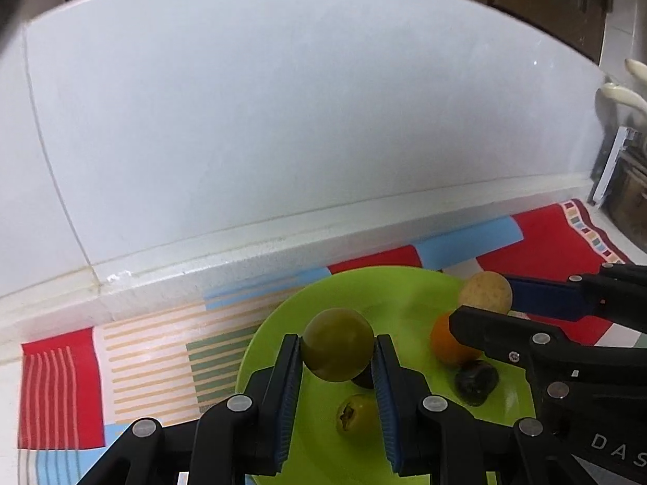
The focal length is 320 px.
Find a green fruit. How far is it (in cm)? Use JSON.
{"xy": [338, 340], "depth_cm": 10.8}
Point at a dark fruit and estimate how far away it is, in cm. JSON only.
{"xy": [477, 377], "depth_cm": 17.9}
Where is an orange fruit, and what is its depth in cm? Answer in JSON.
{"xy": [445, 347], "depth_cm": 20.1}
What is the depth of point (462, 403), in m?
0.187
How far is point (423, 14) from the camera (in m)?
0.178
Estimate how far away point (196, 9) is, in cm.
12.6
